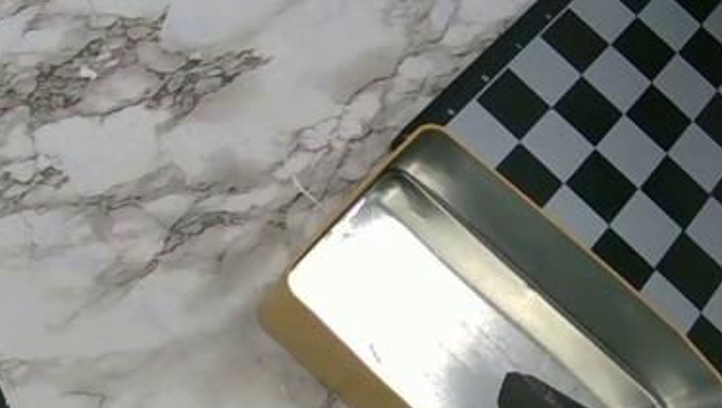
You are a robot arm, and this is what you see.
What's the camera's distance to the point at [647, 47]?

504 mm

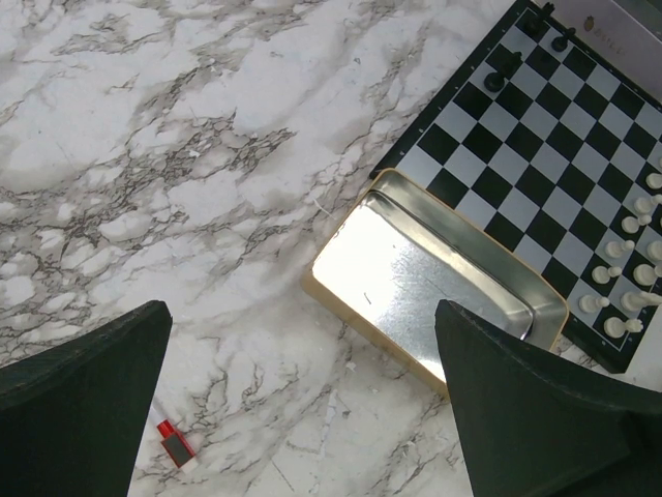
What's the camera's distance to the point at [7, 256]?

335 mm

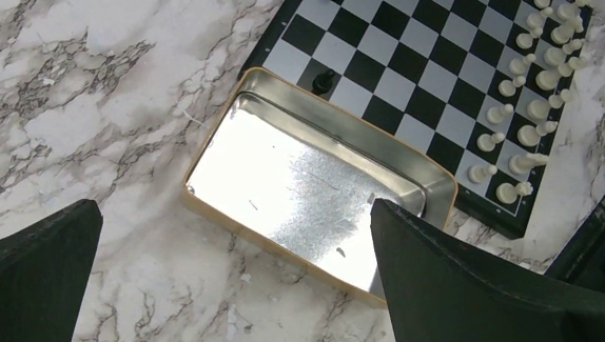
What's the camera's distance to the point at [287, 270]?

366 mm

